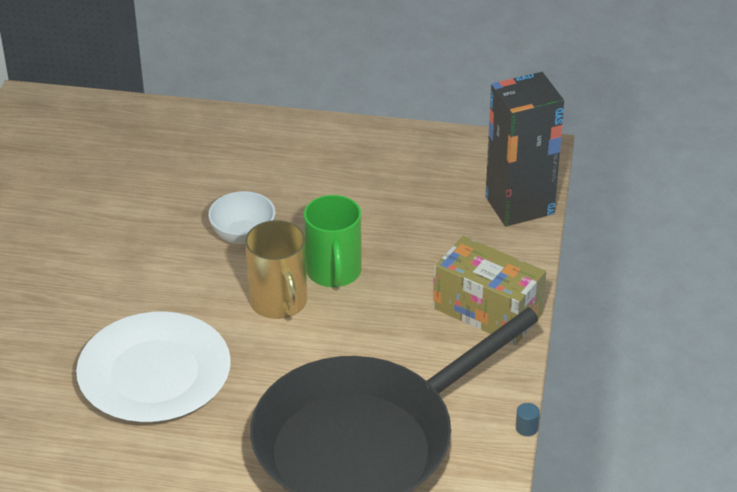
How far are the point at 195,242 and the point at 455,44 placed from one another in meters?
2.081

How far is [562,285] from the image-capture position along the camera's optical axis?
3.706m

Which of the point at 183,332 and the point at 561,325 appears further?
the point at 561,325

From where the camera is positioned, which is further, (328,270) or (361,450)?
(328,270)

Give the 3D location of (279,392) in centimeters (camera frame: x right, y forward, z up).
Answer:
(-10.9, 213.8, -17.9)

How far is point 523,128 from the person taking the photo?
7.582 ft

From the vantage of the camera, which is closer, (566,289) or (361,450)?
(361,450)

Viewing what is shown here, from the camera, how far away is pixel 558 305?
3.660m

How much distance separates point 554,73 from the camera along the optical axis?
4272 mm

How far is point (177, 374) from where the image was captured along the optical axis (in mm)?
2204

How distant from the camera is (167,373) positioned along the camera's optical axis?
2206 mm

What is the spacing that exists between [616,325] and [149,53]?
4.708 feet

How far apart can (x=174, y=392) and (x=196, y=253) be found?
0.866ft

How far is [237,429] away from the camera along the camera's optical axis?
2.140 metres

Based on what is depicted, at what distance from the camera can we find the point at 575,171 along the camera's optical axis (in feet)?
13.088

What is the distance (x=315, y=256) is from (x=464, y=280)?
0.678 ft

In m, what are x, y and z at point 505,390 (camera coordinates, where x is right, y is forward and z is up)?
(0.172, 2.187, -0.180)
